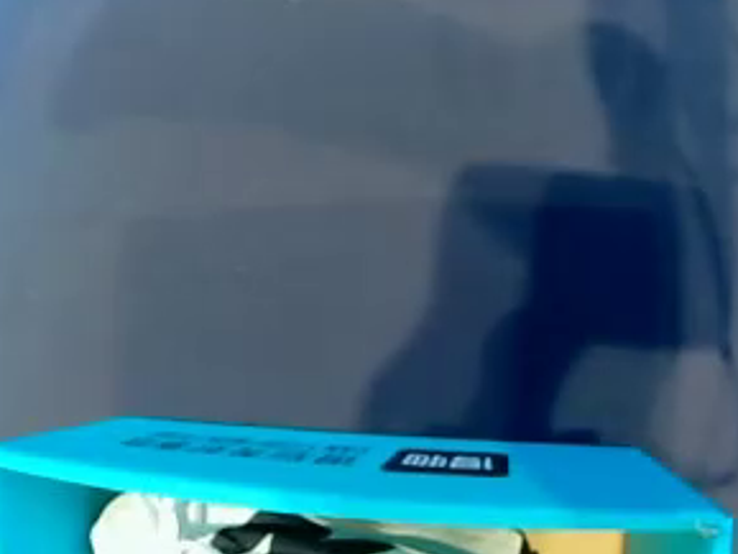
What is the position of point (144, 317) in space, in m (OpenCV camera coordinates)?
(-0.168, 0.022, 0.376)

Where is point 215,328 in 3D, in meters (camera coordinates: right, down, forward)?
(-0.105, 0.030, 0.358)

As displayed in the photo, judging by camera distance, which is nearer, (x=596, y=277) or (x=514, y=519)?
(x=514, y=519)

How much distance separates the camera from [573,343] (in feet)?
0.980

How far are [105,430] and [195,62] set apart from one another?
0.910 ft

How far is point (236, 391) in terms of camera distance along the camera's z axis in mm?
348

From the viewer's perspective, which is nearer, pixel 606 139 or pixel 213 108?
pixel 606 139

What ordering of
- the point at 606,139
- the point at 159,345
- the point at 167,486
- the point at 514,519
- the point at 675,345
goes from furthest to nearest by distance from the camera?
the point at 159,345 > the point at 606,139 > the point at 675,345 > the point at 167,486 > the point at 514,519

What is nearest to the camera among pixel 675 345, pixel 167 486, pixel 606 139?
pixel 167 486

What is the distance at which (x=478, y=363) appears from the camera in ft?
1.019

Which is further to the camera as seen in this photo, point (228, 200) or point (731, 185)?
point (228, 200)

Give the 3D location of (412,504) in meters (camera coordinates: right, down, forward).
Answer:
(0.013, 0.077, 0.174)

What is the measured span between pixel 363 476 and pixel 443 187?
0.619ft

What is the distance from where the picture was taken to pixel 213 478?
0.667 feet

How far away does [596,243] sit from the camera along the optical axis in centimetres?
30.4

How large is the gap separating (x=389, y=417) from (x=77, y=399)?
26.2 cm

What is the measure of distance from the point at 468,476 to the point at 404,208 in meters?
0.178

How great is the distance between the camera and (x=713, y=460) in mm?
265

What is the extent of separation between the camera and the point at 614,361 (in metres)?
0.291

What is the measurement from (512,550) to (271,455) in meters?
0.142

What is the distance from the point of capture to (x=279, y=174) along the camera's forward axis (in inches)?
14.29

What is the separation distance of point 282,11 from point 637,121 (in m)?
0.276

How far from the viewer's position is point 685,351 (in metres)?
0.281
